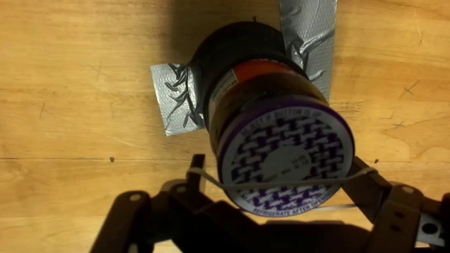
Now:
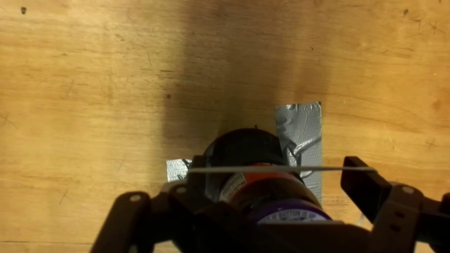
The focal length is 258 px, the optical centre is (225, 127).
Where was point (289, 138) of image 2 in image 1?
[295, 33]
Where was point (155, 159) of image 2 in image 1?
[138, 64]
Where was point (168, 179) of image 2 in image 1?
[156, 88]
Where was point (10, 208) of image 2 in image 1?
out of view
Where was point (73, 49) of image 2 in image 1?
out of view
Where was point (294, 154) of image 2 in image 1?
[301, 53]
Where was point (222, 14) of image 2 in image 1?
out of view
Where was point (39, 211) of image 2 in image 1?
[20, 126]
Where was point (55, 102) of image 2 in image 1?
out of view
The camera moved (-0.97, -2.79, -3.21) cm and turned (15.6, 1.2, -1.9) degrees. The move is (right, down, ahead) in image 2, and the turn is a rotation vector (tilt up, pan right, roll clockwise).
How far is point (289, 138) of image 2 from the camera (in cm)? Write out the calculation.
Match in image 1: (295, 33)
Lens distortion: small
With the camera's turn undone = (295, 33) rotated by (-15.6, -1.2, 1.9) degrees = (287, 109)
Parallax in y = 109 - 138 = -29 px
Pixels from centre = 109 - 127 = -18 px
Depth = (focal length * move down - pixels from centre * move ahead) / parallax = (258 * (-2.79) - (-18) * (-3.21)) / (-29) = (-719.82 - 57.78) / (-29) = -777.6 / (-29) = 26.8 cm
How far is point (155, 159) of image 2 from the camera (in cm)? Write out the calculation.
Match in image 1: (138, 64)
Lens distortion: small
With the camera's turn undone = (138, 64) rotated by (-15.6, -1.2, 1.9) degrees = (136, 132)
Parallax in y = 132 - 159 = -27 px
Pixels from centre = 132 - 127 = 5 px
Depth = (focal length * move down - pixels from centre * move ahead) / parallax = (258 * (-2.79) - 5 * (-3.21)) / (-27) = (-719.82 - (-16.05)) / (-27) = -703.77 / (-27) = 26.1 cm
